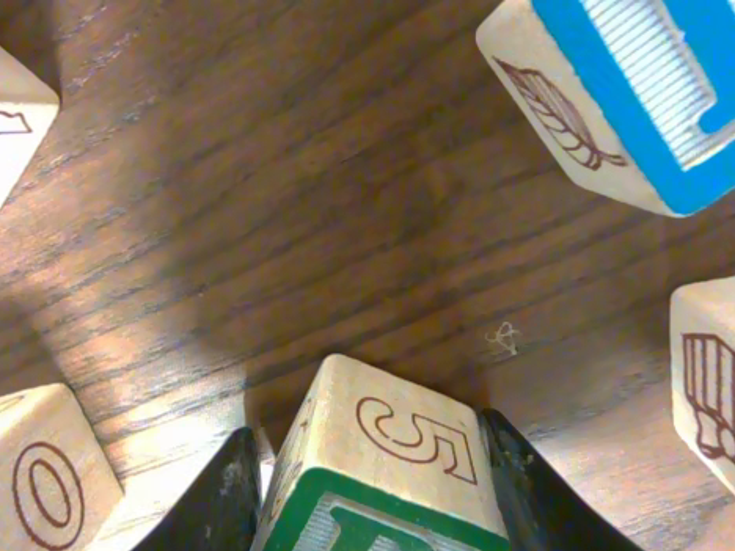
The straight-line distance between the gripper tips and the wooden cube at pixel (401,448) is 2.4 cm.
